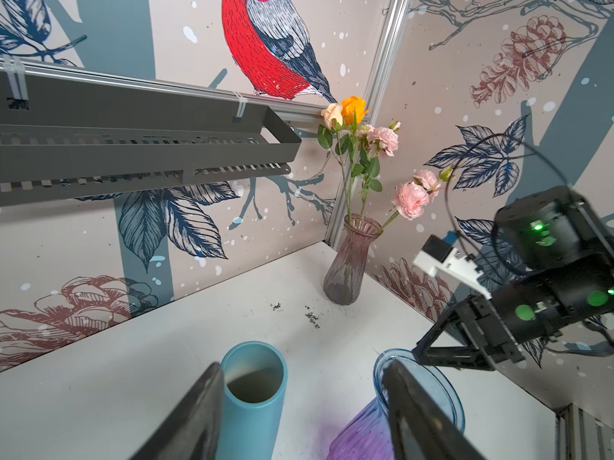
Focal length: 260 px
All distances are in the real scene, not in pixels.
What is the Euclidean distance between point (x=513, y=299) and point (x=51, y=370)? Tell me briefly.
Around 67.4 cm.
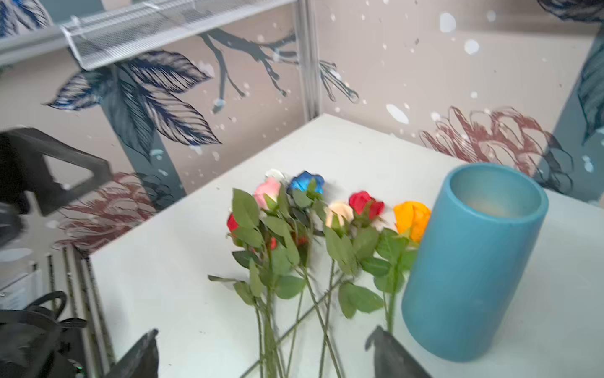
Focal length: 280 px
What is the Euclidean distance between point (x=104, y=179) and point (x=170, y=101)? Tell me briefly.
Around 48.1 cm.
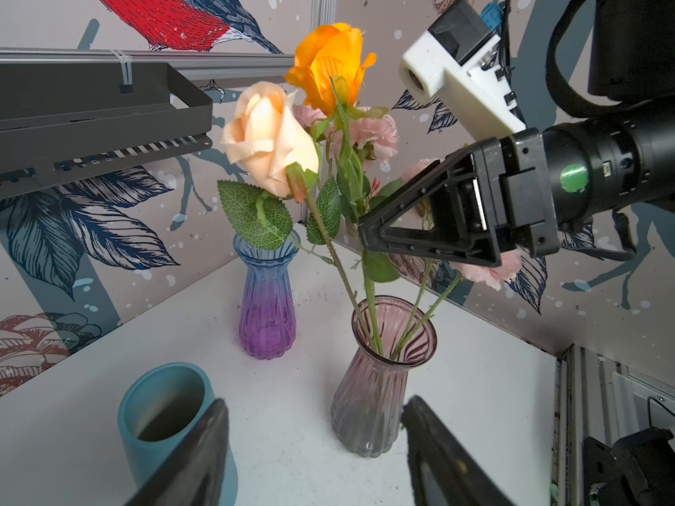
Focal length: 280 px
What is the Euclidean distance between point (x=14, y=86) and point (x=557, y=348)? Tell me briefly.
Around 100.5 cm.
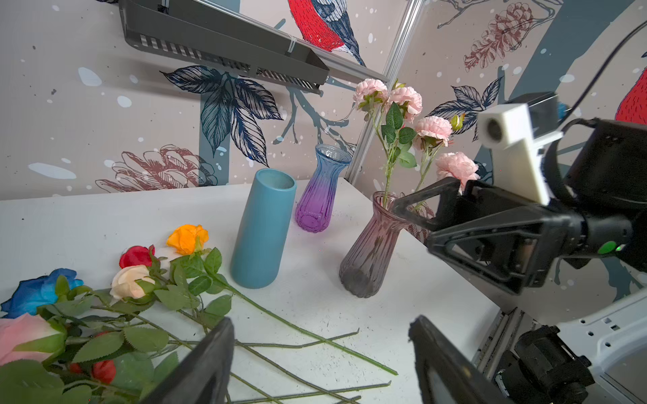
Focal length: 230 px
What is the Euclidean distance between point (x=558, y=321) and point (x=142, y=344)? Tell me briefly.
Around 92.1 cm.
